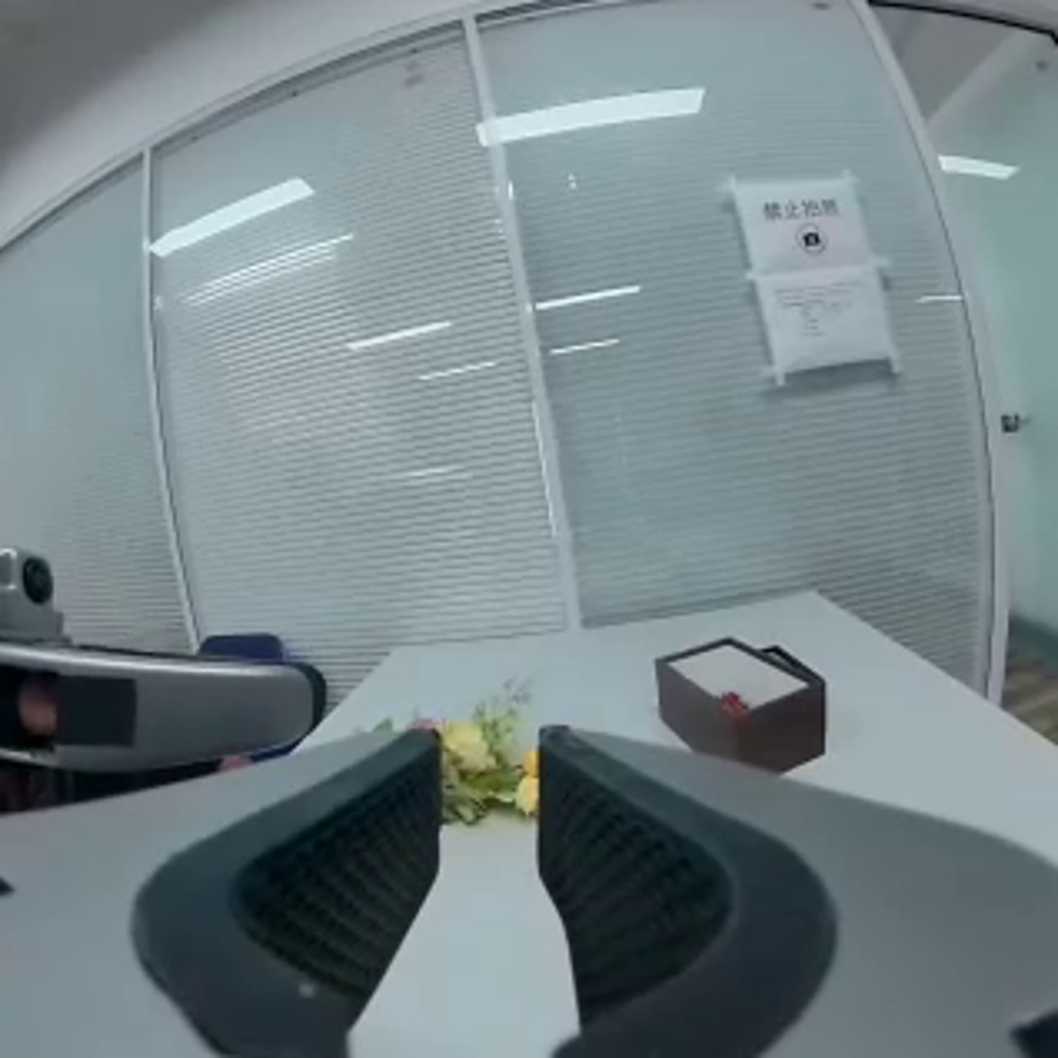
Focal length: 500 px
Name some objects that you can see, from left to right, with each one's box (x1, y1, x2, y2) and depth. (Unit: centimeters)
yellow flower bouquet: [409, 682, 539, 825]; 53.0 cm
brown box: [655, 639, 828, 775]; 47.6 cm
white paper sign: [732, 176, 898, 383]; 98.7 cm

